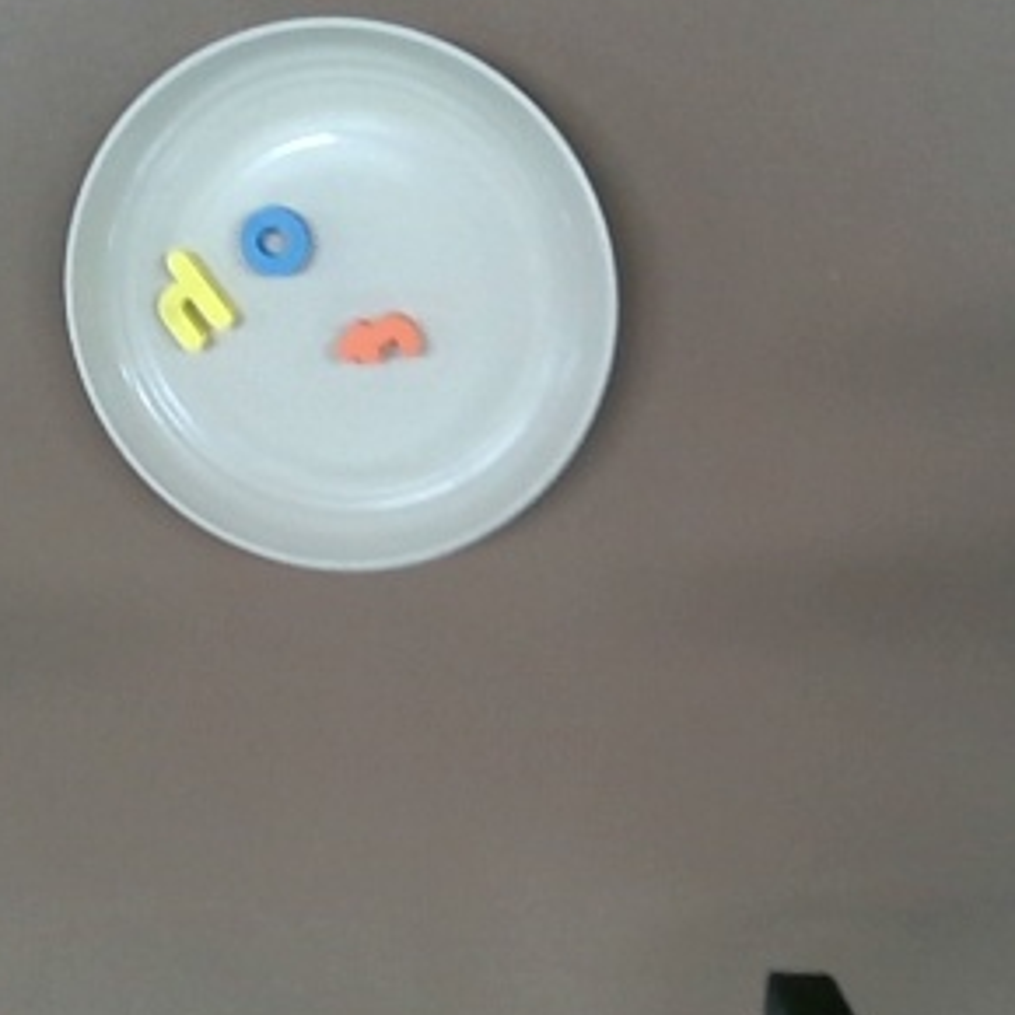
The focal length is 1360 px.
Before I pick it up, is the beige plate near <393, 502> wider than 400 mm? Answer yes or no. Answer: No.
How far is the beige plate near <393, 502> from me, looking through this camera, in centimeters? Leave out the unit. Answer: 52.6
